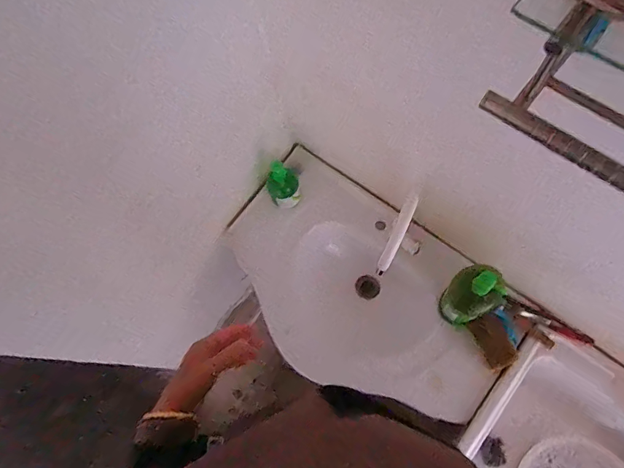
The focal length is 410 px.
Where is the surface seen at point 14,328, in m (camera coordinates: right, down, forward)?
(-0.528, 0.169, 0.769)

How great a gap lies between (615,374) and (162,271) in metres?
1.095

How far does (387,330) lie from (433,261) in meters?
0.206

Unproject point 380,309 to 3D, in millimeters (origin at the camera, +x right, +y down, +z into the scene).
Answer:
(175, 193, 1022)

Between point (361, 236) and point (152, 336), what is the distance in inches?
23.56

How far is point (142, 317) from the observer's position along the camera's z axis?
1041 mm

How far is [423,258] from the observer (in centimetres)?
99.1

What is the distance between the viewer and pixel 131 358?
1.058m

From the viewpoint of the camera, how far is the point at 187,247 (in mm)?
1045

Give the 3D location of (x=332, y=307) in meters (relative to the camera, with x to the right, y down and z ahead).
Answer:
(0.054, 0.188, 1.043)

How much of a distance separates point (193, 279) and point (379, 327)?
19.92 inches

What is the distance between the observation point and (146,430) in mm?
473

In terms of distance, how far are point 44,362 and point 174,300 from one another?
29.9 cm

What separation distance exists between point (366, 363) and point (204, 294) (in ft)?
1.601

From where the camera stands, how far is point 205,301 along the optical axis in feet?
3.848

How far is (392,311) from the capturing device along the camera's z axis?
1013 mm

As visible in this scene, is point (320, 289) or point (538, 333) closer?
point (538, 333)

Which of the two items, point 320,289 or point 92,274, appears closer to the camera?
point 92,274

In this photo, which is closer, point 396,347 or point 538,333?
point 538,333

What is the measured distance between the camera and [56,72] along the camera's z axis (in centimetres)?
57.0

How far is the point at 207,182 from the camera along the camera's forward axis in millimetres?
992
